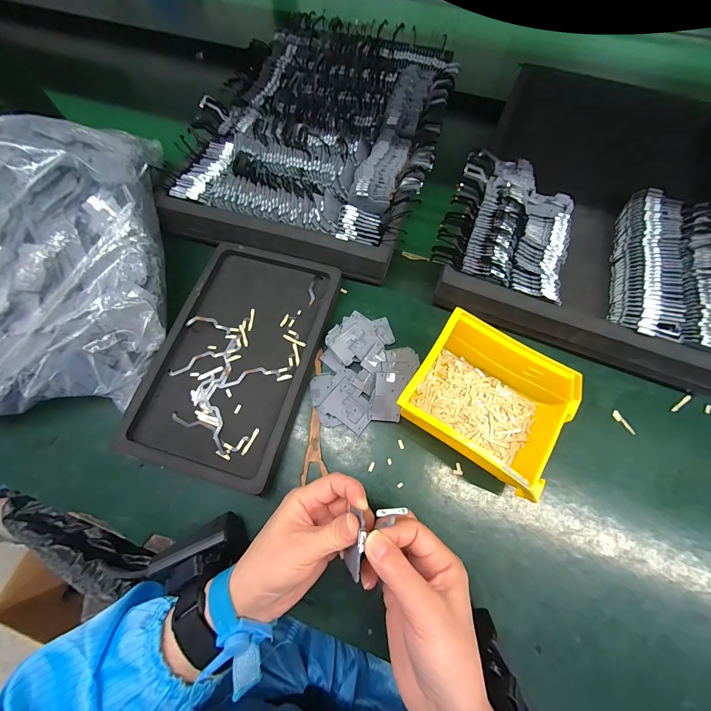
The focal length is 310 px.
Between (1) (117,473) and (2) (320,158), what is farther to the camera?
(2) (320,158)

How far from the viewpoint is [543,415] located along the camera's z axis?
0.298 meters

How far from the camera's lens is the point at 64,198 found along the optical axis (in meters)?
0.317

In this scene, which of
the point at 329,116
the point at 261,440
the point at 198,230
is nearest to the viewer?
the point at 261,440

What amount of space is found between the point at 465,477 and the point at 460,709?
15.4 cm

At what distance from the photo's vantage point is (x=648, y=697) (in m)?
0.235

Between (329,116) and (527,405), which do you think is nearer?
(527,405)

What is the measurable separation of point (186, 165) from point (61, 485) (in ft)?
1.264

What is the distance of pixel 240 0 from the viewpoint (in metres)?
0.772

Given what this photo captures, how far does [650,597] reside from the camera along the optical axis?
0.844 feet

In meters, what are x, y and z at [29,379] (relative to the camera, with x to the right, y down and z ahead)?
(-0.313, 0.023, 0.296)

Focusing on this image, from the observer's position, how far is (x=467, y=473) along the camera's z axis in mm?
297

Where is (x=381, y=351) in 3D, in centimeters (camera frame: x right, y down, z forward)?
(2.7, -0.4, 32.3)

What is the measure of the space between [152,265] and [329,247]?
0.185 meters

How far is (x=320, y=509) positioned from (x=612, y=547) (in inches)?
10.27

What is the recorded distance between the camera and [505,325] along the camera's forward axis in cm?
33.2

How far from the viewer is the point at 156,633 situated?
221mm

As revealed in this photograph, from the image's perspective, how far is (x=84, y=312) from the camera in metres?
0.294

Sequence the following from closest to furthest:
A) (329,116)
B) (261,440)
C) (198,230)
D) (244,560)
(244,560) → (261,440) → (198,230) → (329,116)

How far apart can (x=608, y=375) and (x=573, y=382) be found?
0.339 ft

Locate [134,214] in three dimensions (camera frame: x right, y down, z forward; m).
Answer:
(-0.221, -0.141, 0.309)

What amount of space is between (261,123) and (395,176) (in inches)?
7.84
